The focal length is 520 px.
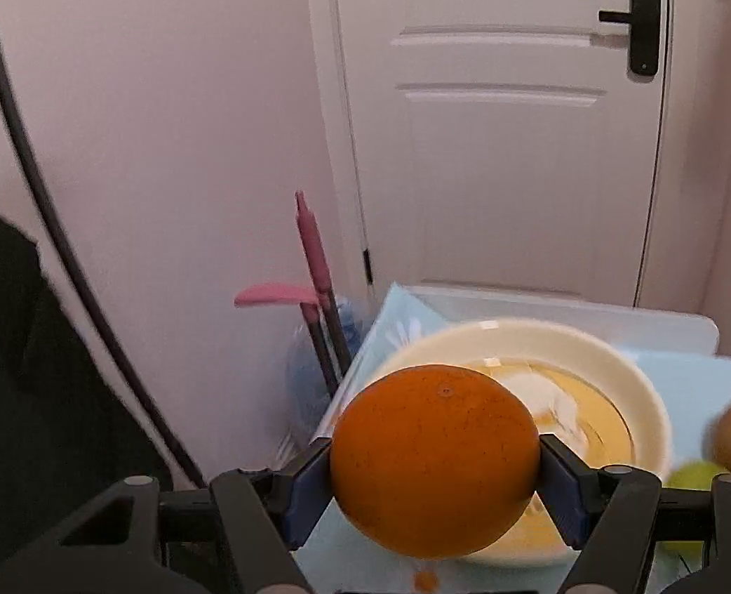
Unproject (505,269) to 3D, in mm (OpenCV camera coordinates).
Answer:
(374, -76, 1372)

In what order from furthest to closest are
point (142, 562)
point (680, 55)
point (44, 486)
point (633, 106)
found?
point (633, 106) > point (680, 55) > point (44, 486) > point (142, 562)

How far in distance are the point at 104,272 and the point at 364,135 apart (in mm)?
799

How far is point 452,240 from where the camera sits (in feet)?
4.521

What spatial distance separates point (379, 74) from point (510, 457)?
1.211 metres

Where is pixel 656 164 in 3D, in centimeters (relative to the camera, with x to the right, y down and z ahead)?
(67.0, -32.3, 106.1)

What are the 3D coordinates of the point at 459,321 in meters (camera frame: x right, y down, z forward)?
(0.076, 0.019, 0.417)

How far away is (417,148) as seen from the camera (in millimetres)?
1264

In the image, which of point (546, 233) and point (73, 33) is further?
point (546, 233)

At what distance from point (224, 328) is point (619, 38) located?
3.343ft

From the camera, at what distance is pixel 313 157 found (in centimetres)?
125.6

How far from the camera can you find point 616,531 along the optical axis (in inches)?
2.75

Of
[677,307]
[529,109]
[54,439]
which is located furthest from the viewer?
[677,307]

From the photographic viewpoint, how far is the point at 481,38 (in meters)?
1.055

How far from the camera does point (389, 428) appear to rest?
125 mm

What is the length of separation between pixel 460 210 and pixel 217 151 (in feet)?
2.175

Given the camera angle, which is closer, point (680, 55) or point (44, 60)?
point (44, 60)

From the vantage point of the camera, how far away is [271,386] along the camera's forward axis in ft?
3.808

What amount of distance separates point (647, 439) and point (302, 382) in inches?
31.38

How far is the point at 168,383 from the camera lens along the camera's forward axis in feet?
2.726

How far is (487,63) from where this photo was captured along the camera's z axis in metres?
1.085

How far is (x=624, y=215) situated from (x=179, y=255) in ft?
3.297

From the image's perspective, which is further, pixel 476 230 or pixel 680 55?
pixel 476 230
